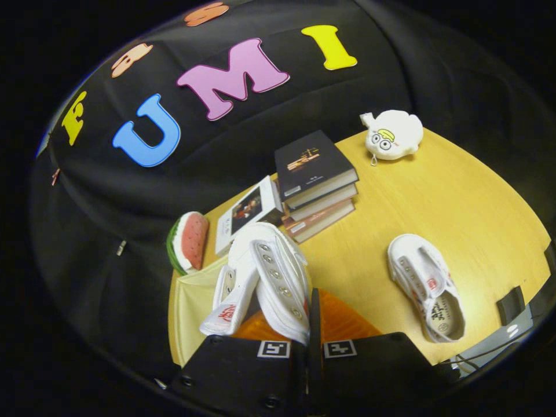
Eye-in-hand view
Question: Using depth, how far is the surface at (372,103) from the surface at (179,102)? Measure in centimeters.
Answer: Looks like 78.6cm.

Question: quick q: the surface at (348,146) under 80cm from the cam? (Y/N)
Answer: Y.

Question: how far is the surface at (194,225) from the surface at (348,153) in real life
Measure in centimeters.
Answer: Looks like 61.4cm.

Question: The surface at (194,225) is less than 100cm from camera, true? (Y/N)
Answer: Y.

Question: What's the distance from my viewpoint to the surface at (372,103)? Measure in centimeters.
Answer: Estimated at 62.7cm.

